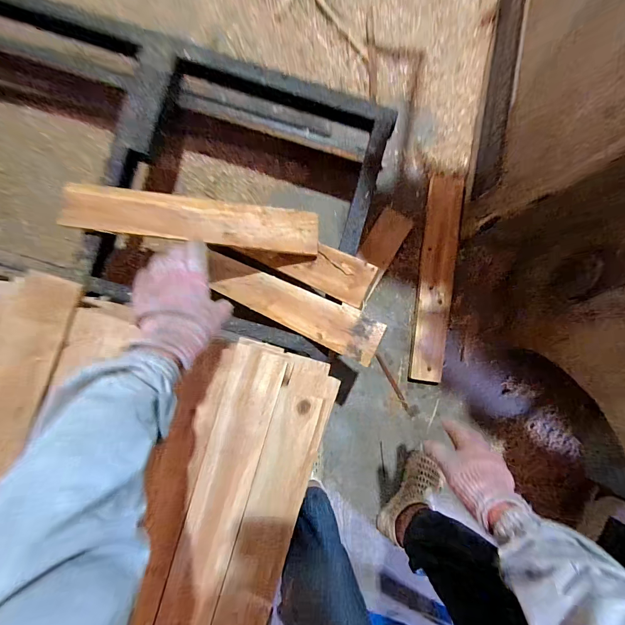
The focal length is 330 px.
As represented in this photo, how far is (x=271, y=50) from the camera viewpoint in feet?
2.745

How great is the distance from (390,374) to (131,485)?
0.650 m

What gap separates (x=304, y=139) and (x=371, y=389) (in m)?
0.595

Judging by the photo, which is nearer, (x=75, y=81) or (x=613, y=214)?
(x=613, y=214)

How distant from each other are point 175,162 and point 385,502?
98.9 cm

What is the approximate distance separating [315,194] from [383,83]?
1.084ft

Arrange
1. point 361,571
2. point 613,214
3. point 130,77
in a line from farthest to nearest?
point 361,571 → point 130,77 → point 613,214

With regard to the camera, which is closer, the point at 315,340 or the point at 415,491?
the point at 315,340

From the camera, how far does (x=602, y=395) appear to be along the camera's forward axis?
1.745 ft

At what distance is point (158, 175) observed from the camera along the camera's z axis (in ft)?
2.627

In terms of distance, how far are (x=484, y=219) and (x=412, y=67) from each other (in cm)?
45.8

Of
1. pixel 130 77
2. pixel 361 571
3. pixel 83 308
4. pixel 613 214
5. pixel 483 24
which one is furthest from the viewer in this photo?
pixel 483 24

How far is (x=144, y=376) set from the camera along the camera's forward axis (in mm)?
311

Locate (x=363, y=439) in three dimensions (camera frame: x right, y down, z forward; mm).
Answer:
(130, 323, 811)

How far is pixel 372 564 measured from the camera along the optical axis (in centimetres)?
76.7

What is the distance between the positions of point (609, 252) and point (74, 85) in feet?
3.942

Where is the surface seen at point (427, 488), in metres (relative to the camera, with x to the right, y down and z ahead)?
(0.260, 0.400, 0.724)

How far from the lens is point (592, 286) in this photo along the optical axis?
0.597 m

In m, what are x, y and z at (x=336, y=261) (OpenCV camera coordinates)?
(0.045, -0.096, 0.621)

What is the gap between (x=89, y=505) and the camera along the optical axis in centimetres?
22.3

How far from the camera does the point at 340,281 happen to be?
24.26 inches

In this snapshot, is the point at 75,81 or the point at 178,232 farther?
the point at 75,81

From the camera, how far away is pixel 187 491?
1.583 ft
